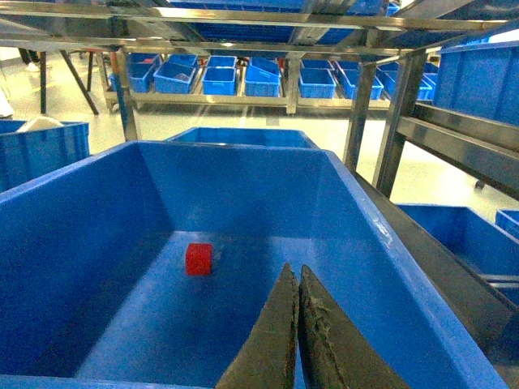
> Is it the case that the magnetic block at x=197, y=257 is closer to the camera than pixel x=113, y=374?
Nope
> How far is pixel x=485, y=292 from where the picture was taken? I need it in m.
The camera is 0.383 m from pixel x=485, y=292.
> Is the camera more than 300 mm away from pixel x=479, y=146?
Yep
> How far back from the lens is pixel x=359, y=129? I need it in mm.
921 mm or so.
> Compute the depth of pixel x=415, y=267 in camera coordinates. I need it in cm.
21.3 cm from the camera.
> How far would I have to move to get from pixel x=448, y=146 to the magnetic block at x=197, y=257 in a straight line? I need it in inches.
Estimated: 21.0 in.
